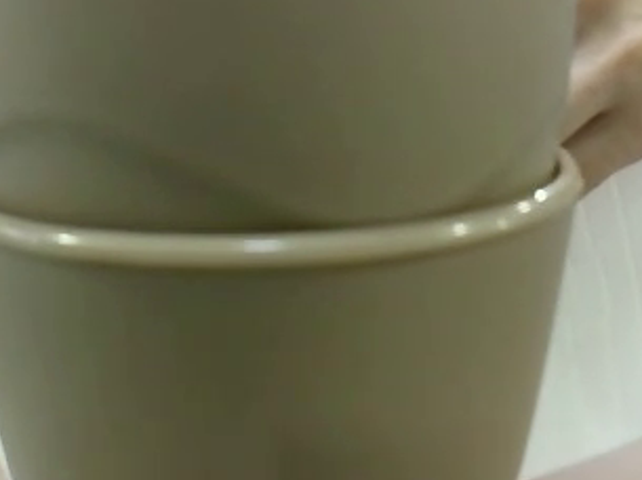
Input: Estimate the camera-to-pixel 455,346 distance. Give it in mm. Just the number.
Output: 71
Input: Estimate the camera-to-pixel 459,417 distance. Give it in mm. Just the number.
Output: 75
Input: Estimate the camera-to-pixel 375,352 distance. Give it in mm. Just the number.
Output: 67
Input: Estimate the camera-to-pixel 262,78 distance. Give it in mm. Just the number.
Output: 58
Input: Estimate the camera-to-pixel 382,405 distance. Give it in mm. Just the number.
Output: 70
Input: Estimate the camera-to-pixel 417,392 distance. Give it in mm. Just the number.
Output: 71
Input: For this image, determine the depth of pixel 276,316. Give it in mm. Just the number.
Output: 64
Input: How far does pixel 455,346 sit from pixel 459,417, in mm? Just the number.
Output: 9
